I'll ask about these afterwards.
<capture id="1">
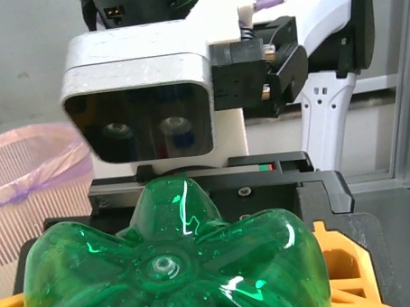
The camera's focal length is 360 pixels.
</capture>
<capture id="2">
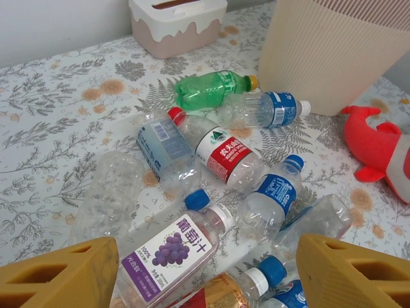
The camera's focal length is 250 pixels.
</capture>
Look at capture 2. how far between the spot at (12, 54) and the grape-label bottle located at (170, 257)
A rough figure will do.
They're about 49 centimetres apart.
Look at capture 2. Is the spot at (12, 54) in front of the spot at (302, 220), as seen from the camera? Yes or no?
no
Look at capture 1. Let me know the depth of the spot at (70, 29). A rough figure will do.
Close to 76 centimetres.
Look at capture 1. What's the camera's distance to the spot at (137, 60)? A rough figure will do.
10 centimetres.
